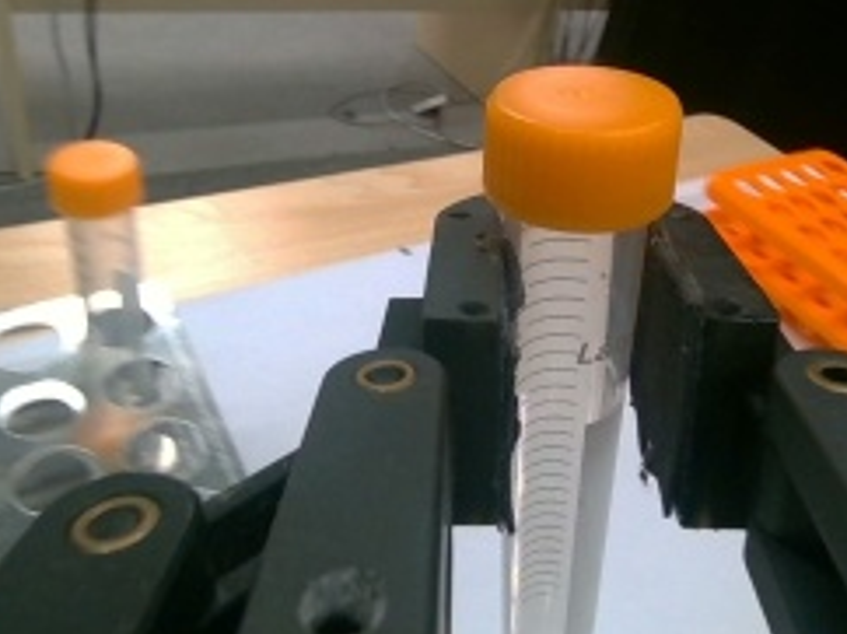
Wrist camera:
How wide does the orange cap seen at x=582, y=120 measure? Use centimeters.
2.2 cm.
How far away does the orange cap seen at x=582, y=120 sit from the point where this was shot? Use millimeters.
85 mm.
